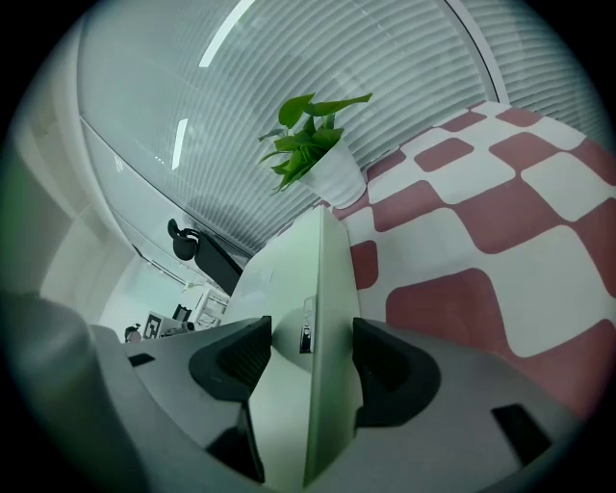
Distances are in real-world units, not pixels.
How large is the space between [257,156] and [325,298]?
1.411ft

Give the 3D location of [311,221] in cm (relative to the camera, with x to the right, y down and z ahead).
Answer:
(0.3, -3.0, 18.6)

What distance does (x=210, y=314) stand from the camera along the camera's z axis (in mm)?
1355

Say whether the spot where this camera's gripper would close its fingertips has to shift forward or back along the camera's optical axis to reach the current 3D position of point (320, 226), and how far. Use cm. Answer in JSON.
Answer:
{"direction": "forward", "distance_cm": 5.5}

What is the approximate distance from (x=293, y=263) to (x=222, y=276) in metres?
0.748

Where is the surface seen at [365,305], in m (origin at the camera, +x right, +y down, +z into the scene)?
(0.054, 0.058, 0.129)

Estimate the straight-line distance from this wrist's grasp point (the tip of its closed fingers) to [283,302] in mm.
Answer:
23

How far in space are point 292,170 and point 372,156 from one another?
9.41 inches

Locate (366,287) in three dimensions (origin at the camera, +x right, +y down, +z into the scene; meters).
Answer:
(0.059, 0.043, 0.141)

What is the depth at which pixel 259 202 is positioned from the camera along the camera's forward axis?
502 millimetres

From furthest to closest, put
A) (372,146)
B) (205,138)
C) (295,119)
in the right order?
(205,138) → (372,146) → (295,119)

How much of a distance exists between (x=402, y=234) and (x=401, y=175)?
120 millimetres

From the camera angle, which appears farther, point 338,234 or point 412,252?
point 338,234

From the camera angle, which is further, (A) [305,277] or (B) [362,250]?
(B) [362,250]

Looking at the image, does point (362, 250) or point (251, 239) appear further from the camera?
point (251, 239)

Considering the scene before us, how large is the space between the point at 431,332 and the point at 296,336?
95 millimetres

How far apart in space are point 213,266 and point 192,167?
0.492 m

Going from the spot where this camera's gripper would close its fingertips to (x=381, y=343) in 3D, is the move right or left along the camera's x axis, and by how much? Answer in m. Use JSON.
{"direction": "right", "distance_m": 0.044}

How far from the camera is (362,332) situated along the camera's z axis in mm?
79

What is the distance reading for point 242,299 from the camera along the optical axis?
208 millimetres

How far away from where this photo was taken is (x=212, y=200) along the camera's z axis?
0.531 meters

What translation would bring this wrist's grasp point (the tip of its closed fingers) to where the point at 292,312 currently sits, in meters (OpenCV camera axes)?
(-0.006, 0.000, 0.001)

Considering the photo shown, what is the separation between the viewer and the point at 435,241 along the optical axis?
109mm

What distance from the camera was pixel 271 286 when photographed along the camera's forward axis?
6.26 inches

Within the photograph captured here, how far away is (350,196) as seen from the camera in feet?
0.804

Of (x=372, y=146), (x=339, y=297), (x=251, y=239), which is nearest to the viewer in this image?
(x=339, y=297)

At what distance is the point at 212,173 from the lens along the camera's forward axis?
1.413 feet
